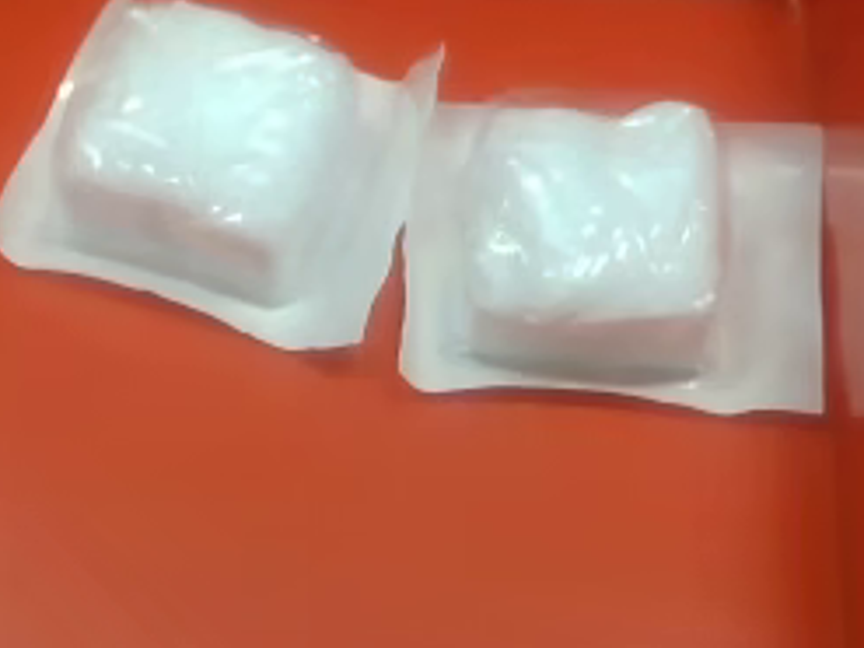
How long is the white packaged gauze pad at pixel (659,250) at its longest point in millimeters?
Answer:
It's 84 mm long.
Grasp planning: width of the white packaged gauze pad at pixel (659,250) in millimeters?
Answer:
Just about 54 mm.
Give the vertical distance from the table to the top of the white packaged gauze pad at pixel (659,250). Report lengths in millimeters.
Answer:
Its top is 31 mm up.
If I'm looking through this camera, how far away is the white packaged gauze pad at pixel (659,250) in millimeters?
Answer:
Approximately 410 mm.
